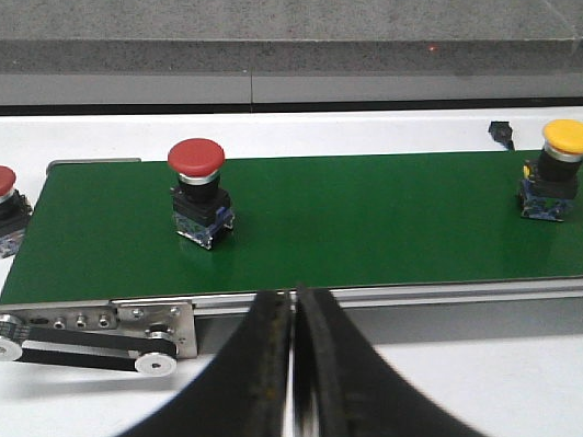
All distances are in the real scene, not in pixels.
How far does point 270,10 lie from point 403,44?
0.550ft

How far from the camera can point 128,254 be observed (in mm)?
393

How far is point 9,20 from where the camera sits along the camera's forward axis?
0.600 meters

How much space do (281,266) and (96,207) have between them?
0.157m

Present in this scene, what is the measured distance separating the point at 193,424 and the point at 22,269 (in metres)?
0.359

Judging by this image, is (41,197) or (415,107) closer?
(41,197)

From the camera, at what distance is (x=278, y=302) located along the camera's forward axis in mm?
109

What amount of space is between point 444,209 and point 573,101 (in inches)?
14.22

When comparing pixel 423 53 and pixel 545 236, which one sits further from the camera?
pixel 423 53

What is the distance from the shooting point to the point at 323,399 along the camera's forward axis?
76 mm

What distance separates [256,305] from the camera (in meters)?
0.108

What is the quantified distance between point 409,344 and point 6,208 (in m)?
0.350

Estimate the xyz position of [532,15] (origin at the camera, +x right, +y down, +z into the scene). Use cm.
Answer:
(29.0, -24.5, 64.5)

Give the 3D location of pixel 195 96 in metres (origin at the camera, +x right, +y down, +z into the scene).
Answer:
(-0.115, -0.146, 0.643)

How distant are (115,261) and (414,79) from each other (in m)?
0.422

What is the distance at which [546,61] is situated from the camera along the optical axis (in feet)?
2.058

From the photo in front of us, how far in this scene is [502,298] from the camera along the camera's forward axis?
39.4 centimetres

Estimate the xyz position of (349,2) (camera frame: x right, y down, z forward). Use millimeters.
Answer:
(72, -270, 666)

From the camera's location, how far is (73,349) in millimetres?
363

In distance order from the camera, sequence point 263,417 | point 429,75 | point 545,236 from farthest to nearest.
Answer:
point 429,75, point 545,236, point 263,417

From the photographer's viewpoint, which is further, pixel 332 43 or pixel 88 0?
pixel 88 0

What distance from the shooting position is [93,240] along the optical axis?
1.318ft

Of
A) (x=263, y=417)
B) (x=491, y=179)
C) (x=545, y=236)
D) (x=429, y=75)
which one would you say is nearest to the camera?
(x=263, y=417)
